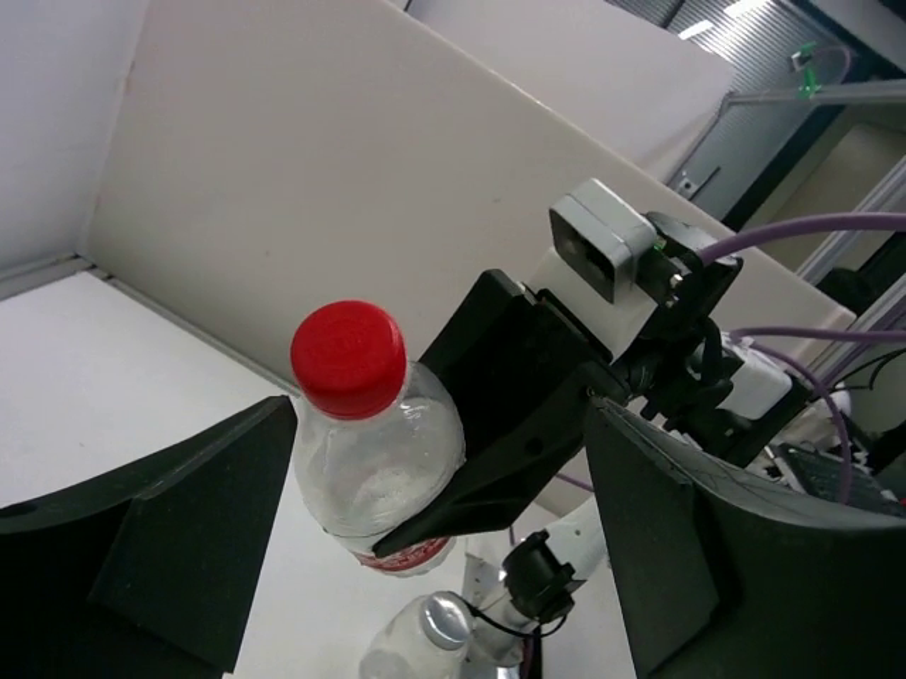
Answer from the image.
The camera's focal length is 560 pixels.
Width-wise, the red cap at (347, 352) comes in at 0.032 meters.
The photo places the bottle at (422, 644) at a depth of 0.513 meters.
